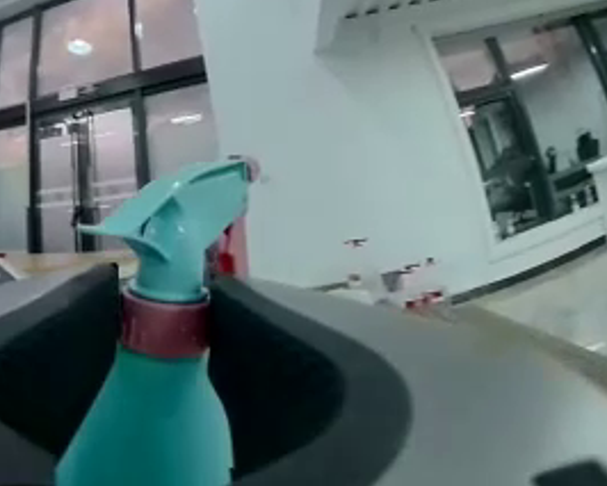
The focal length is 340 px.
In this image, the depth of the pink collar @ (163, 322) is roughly 10.2 centimetres.
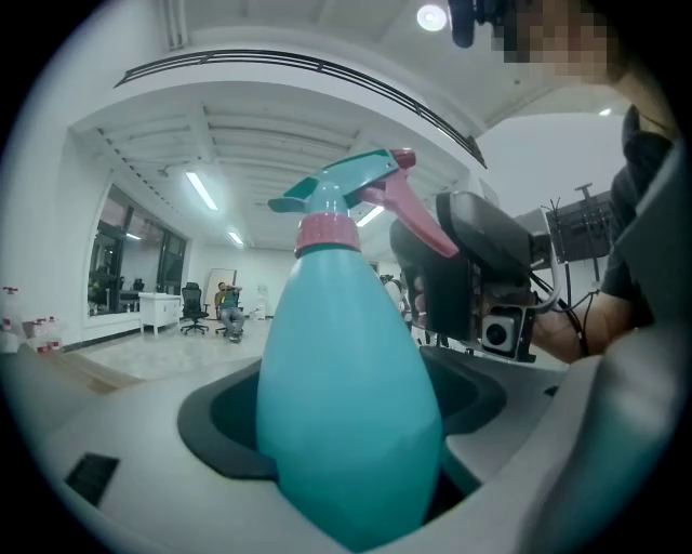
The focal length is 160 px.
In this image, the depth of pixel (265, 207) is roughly 307.8 centimetres.
